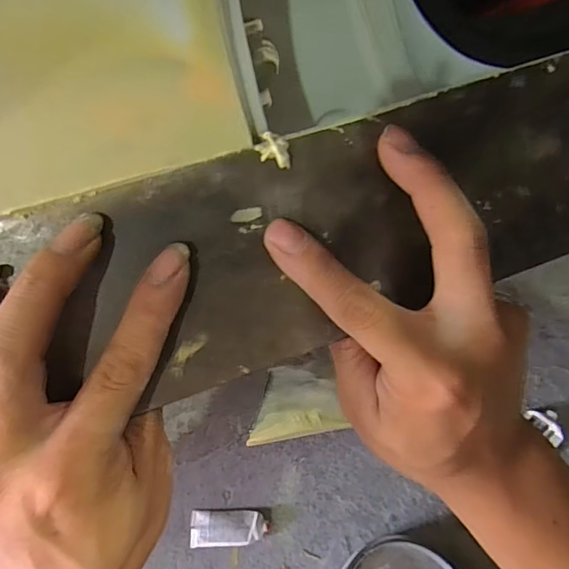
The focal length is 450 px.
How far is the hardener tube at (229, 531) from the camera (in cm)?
62.2
